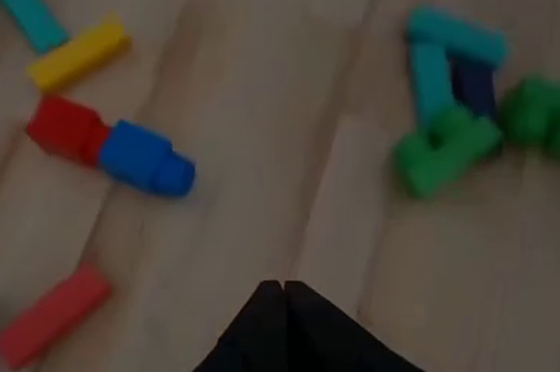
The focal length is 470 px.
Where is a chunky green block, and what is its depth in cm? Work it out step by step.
Location: (438, 151)
Opposite edges: (403, 177), (488, 118)
Span in the image = √((488 − 403)² + (177 − 118)²) = 103 px
True span ≈ 6.6 cm
Distance = focal length × true span / span in the image = 470 × 6.6 / 103 = 30.1 cm
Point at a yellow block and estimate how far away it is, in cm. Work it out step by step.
Location: (92, 48)
Opposite edges: (36, 82), (124, 29)
Span in the image = √((124 − 36)² + (82 − 29)²) = 103 px
True span ≈ 7.4 cm
Distance = focal length × true span / span in the image = 470 × 7.4 / 103 = 33.8 cm
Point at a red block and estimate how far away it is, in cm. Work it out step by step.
Location: (63, 305)
Opposite edges: (3, 358), (101, 275)
Span in the image = √((101 − 3)² + (358 − 275)²) = 128 px
True span ≈ 7.5 cm
Distance = focal length × true span / span in the image = 470 × 7.5 / 128 = 27.5 cm
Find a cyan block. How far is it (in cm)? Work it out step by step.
Location: (480, 44)
Opposite edges: (408, 19), (508, 53)
Span in the image = √((508 − 408)² + (53 − 19)²) = 106 px
True span ≈ 7.8 cm
Distance = focal length × true span / span in the image = 470 × 7.8 / 106 = 34.6 cm
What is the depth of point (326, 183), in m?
0.34
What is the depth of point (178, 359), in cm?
30.1
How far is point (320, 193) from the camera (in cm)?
33.3
